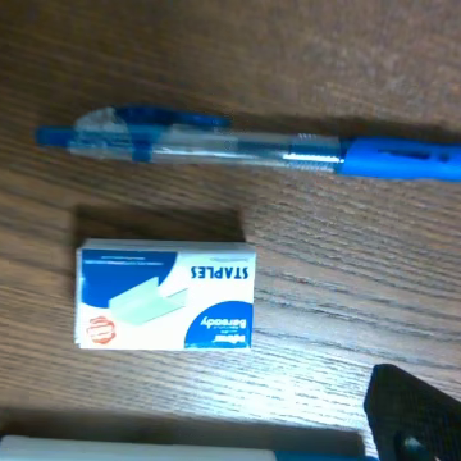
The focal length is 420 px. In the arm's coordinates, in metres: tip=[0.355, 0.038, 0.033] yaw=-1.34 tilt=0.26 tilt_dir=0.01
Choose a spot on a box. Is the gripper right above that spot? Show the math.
Box: pixel (163, 290)
Going straight down, the gripper lands at: (163, 329)
Offset right in the image ≈ 0.001 m
Offset up in the image ≈ 0.012 m
Image right, in the arm's axes = (cos(yaw), sin(yaw)) = (cos(-1.34), sin(-1.34)) = (0.229, -0.973)
Image up, in the arm's axes = (-sin(yaw), cos(yaw)) = (0.973, 0.229)
Move = offset right × image right + offset up × image up = 0.001 × (0.229, -0.973) + 0.012 × (0.973, 0.229) = (0.012, 0.002) m
New position = tip + move = (0.355, 0.038) + (0.012, 0.002) = (0.367, 0.040) m
Distance to move = √(0.012² + 0.002²) = 0.012 m
Lined up (within 0.02 m)? 0.012 < 0.02, so yes
